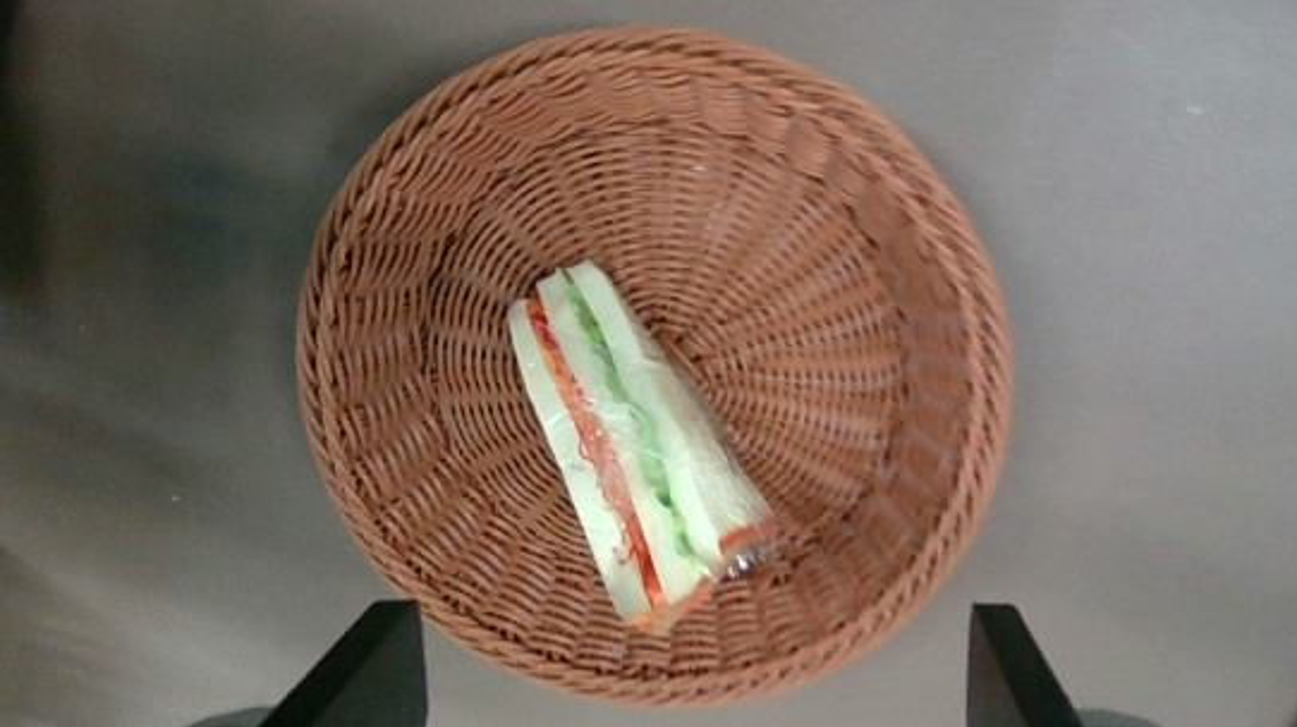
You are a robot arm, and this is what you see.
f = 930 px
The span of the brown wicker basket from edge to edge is 29 centimetres.
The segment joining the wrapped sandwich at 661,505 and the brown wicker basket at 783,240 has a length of 13 centimetres.
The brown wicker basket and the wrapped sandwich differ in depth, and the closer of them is the wrapped sandwich.
